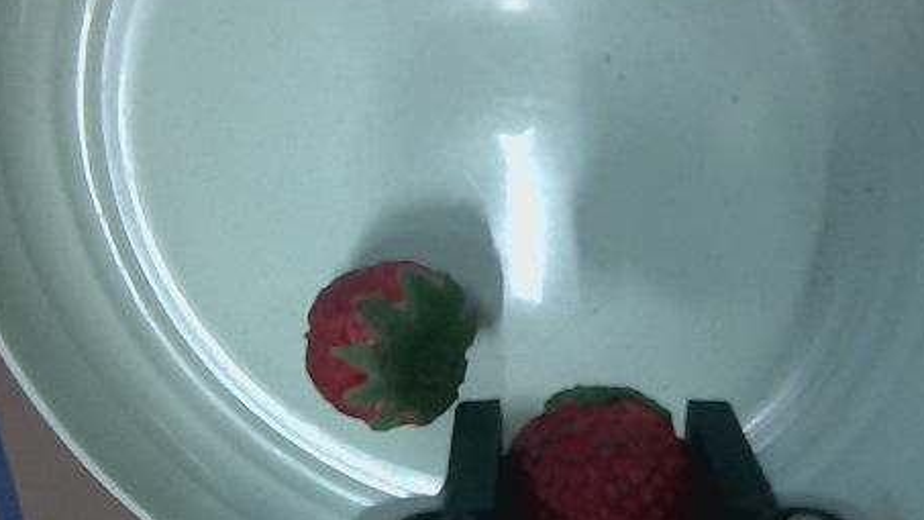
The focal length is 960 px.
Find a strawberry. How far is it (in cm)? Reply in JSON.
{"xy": [392, 327], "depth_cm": 16.6}
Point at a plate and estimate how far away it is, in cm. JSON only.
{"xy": [655, 41], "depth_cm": 15.3}
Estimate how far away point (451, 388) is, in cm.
18.0
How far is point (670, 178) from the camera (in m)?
0.164
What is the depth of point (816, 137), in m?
0.152
